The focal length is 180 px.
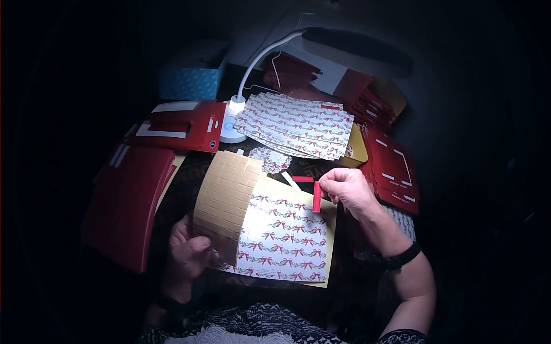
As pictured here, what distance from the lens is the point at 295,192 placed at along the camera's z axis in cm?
41.2

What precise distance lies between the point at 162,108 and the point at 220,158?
358mm

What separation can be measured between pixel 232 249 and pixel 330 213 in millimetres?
272

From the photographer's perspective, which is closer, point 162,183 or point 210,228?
point 210,228

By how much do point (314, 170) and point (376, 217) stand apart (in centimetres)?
24.6

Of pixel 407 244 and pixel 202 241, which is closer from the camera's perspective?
pixel 202 241

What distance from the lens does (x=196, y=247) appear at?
19.1 cm

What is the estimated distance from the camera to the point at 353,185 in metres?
0.284

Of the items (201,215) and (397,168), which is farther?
(397,168)

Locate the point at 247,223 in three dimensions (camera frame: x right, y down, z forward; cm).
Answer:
(-8.1, 10.1, 32.7)

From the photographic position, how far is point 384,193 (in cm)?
44.4

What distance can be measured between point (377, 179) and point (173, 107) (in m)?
0.626

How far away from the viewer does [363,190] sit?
27.7 cm

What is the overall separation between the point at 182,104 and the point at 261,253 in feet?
1.495

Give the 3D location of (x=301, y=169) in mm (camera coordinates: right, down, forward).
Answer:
(32, -6, 461)

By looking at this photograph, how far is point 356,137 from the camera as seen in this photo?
0.580 meters

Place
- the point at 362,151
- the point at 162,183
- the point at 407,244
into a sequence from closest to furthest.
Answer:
the point at 407,244 → the point at 162,183 → the point at 362,151

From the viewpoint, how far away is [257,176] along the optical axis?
233 millimetres

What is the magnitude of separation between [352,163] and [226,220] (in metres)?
0.389

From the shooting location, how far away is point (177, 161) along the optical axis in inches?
13.56

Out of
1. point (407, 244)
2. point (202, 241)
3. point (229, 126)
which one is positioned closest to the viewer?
point (202, 241)

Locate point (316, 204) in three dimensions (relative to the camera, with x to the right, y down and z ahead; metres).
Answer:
(0.051, 0.062, 0.328)

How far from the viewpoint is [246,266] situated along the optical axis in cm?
28.2
